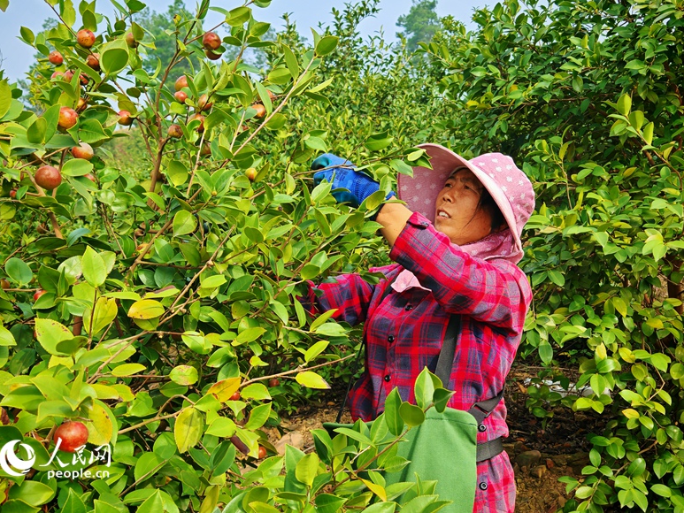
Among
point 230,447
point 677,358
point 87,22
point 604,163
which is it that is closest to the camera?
point 230,447

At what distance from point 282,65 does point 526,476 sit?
2442 mm

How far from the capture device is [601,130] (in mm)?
2808

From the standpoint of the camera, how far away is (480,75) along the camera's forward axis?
2825 mm

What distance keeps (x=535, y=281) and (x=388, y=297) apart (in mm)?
611

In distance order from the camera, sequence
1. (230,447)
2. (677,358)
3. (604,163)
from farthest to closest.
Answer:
(604,163) > (677,358) > (230,447)

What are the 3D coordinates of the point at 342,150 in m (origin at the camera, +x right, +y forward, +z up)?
(0.00, 3.44, 0.61)

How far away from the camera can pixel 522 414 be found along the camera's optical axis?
11.9 feet

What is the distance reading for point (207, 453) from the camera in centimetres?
110

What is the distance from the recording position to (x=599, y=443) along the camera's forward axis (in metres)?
2.22

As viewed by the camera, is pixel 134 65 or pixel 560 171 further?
pixel 560 171

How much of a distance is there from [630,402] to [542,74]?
1.54m

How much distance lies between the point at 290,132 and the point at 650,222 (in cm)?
246

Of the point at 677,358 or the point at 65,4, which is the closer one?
the point at 65,4

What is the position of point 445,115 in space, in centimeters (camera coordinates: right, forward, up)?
(89, 507, 121)

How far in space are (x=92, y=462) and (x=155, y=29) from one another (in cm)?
5527

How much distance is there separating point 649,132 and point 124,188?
172cm

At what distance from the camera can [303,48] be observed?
4193 millimetres

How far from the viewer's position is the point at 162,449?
3.44 feet

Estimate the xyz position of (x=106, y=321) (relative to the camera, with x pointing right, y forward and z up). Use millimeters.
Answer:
(-342, 870, -95)

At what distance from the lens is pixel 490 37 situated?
295 cm

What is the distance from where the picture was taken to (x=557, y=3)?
2892 millimetres

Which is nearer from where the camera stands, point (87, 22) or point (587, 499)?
point (87, 22)
